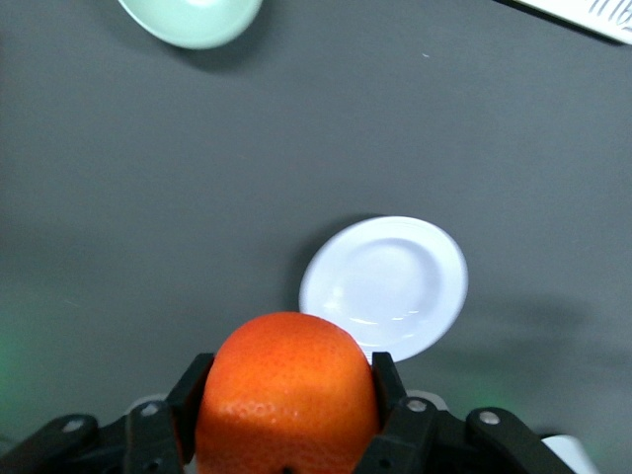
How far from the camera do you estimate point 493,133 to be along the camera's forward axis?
1.586ft

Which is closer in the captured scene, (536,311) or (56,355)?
(56,355)

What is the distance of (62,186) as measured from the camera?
16.63 inches

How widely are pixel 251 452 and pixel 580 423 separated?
84.7 cm

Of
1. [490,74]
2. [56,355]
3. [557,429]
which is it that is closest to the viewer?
[490,74]

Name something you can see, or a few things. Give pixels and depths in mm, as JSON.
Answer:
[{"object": "orange", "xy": [289, 395], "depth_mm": 113}, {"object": "plate", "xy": [385, 287], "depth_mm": 528}]

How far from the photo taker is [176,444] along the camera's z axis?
0.301 ft

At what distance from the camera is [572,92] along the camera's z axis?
0.48 metres

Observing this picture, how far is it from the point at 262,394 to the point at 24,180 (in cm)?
44.3

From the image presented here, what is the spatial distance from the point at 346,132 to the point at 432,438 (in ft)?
1.30

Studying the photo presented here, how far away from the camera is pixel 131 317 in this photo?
491 millimetres

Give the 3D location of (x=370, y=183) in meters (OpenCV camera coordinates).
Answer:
(0.065, -0.073, 0.480)

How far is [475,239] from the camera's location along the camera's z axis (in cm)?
53.5

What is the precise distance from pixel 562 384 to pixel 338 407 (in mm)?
731

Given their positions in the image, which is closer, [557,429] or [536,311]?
[536,311]

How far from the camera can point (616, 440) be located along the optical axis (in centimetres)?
75.6

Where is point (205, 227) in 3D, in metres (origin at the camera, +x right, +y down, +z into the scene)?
(-0.138, -0.017, 0.466)

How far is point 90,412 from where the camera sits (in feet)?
1.74
